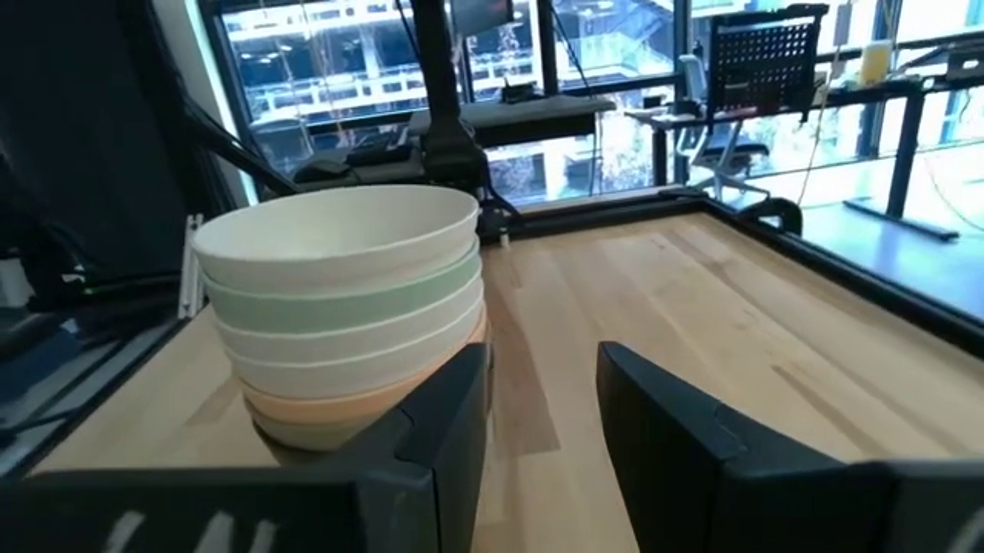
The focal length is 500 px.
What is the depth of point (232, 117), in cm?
322.2
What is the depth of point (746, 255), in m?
0.61
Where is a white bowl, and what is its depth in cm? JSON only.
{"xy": [309, 237], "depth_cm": 32.3}
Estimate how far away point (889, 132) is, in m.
3.51
